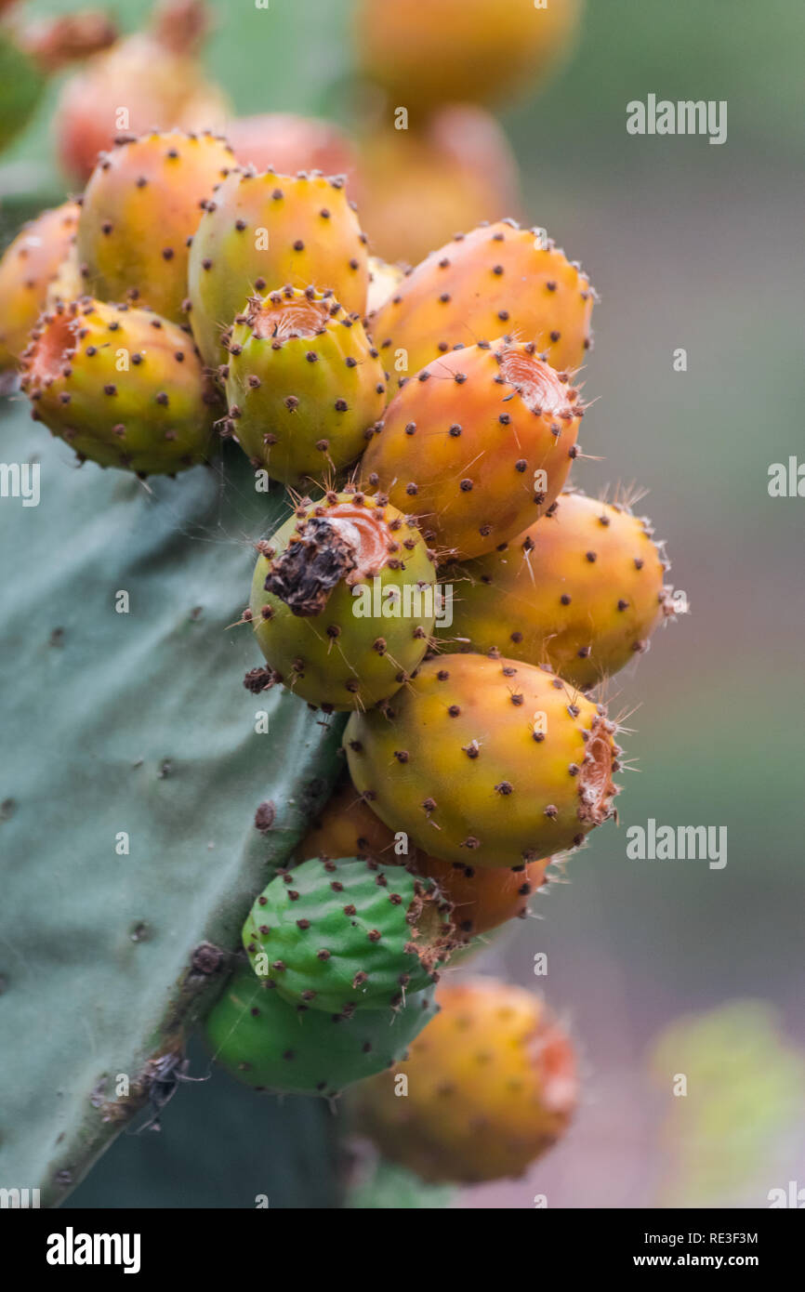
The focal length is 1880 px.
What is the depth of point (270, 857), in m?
0.531
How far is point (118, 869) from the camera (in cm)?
57.8
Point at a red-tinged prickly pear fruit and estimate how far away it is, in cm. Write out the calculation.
Position in the image: (486, 761)
Opposite edges: (344, 745), (610, 777)
Size in the image = sqrt((610 - 344)^2 + (777 - 745)^2) = 268 px
True size ≈ 7.0 cm
Depth = focal length * true size / size in the image = 1880 * 7.0 / 268 = 49.1 cm
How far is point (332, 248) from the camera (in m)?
0.533
